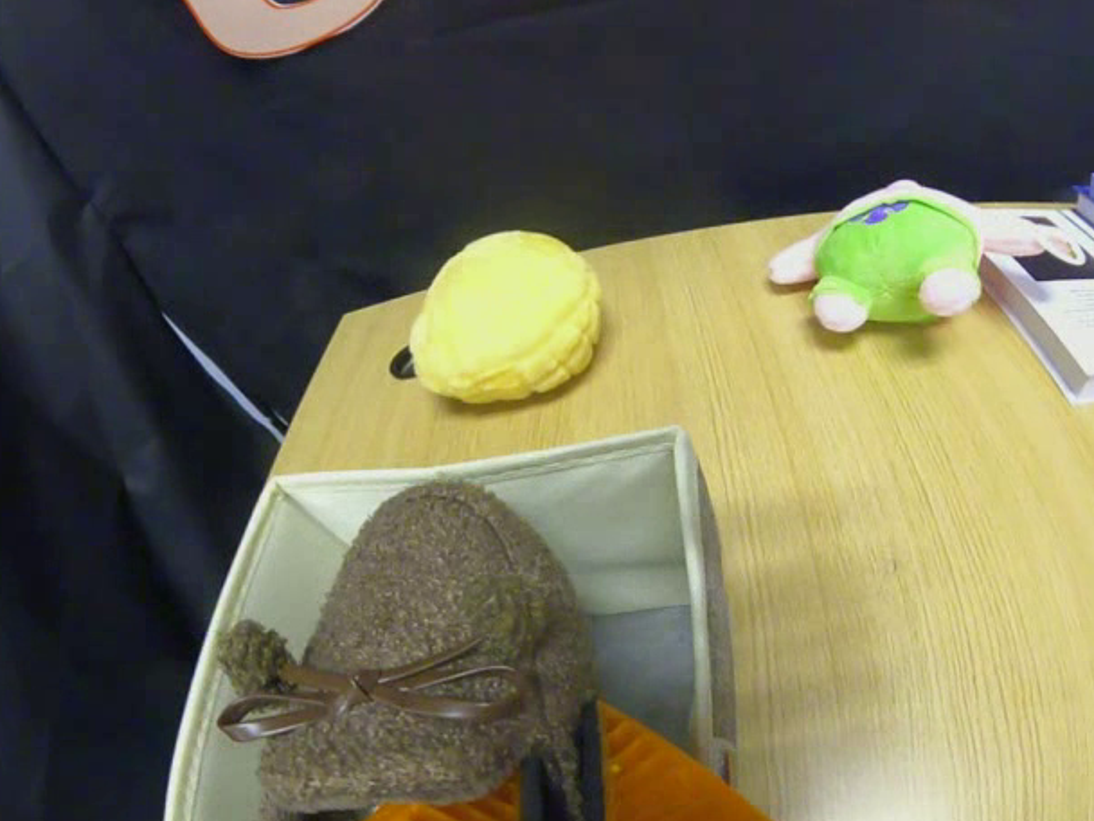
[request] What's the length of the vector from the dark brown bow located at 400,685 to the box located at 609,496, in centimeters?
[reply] 12.0 cm
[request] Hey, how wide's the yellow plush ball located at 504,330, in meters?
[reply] 0.138 m
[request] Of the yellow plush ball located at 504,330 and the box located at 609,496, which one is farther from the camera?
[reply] The yellow plush ball
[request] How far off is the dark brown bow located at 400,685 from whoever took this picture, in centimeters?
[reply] 12.3 cm
